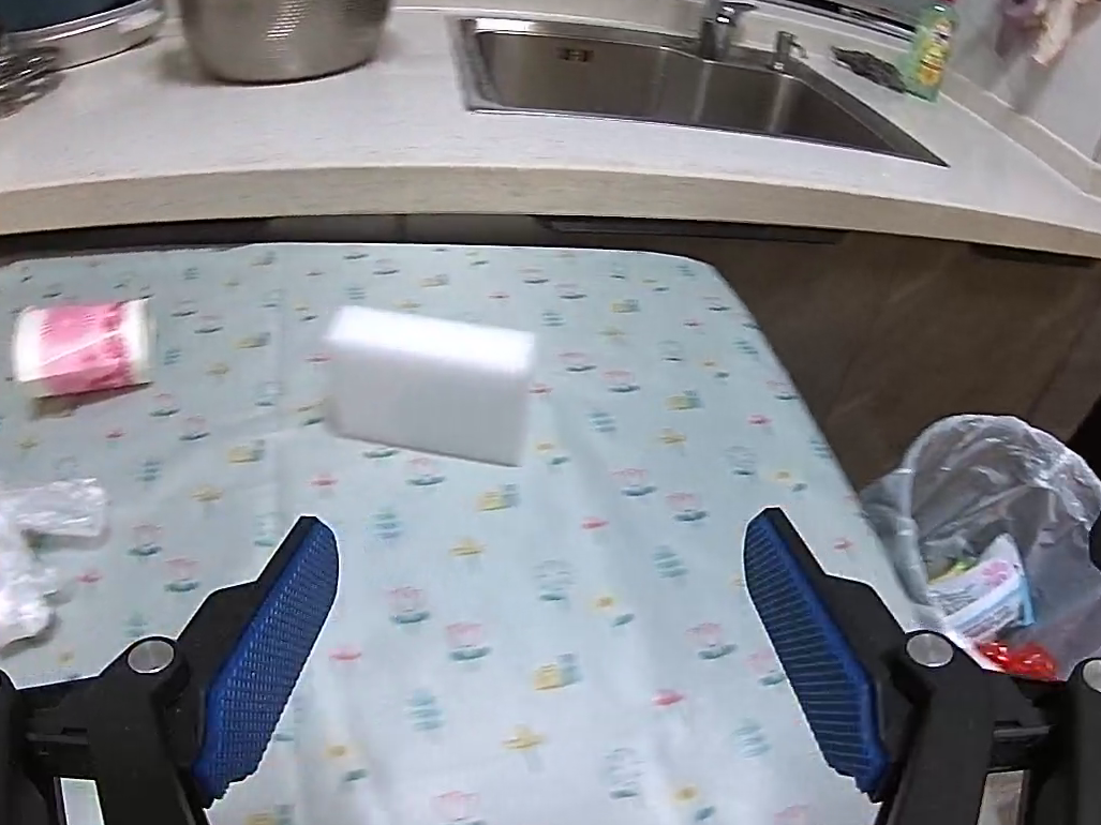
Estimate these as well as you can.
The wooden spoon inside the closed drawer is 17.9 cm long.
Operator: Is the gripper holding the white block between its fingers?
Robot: No, the white block is resting on the table beyond the open fingers.
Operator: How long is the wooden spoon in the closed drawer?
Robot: 17.9 cm
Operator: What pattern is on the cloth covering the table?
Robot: It has small, colourful flowers and other little motifs scattered on a pale blue-green background.
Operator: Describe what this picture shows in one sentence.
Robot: A gripper with two blue-padded fingers is held over a cloth-covered table with a white block and a pink and white roll on it, next to a kitchen counter with a sink and a bin lined with a clear bag.
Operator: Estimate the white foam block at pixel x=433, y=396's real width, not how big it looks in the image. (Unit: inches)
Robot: 4.0 inches
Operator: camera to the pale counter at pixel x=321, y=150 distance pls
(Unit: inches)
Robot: Around 18.4 inches.
